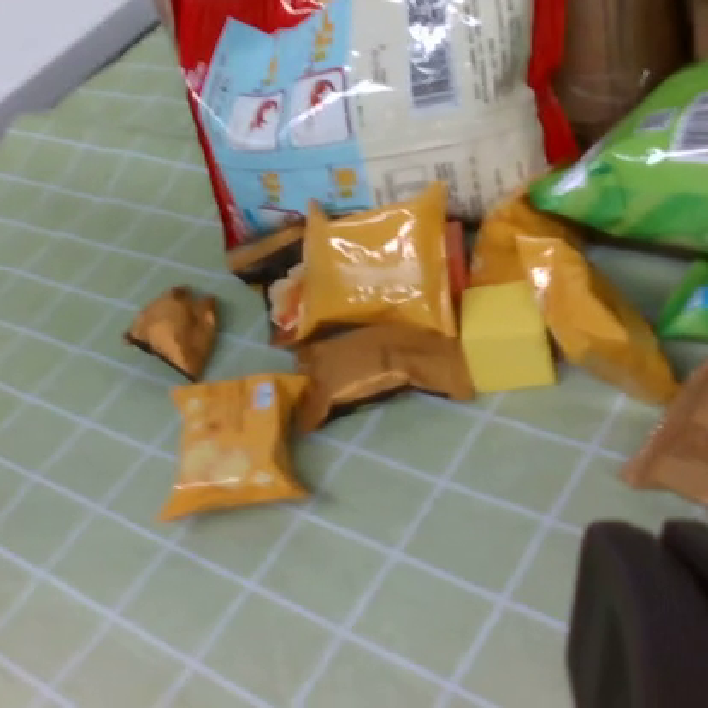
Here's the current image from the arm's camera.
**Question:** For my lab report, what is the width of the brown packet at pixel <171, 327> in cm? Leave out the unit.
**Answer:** 3.9

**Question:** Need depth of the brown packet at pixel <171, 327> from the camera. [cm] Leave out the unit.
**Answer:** 52.4

